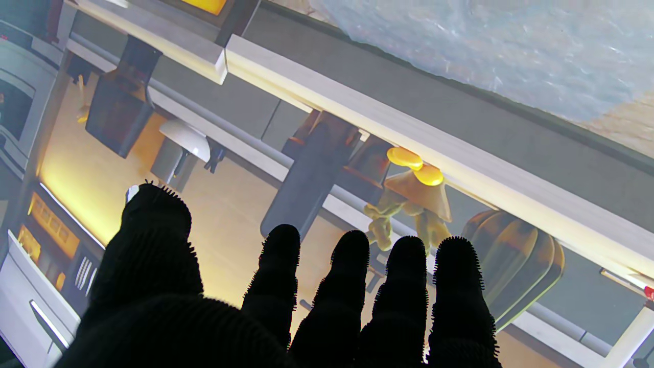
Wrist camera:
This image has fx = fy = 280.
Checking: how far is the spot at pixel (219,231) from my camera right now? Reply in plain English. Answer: Estimated at 0.546 metres.
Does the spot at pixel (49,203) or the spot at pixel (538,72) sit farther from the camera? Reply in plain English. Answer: That's the spot at pixel (49,203).
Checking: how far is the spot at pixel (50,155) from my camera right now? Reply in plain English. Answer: 0.733 metres.
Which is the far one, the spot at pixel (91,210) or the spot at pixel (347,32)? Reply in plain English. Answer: That would be the spot at pixel (91,210).
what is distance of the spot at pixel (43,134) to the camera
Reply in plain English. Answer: Depth: 0.740 metres.
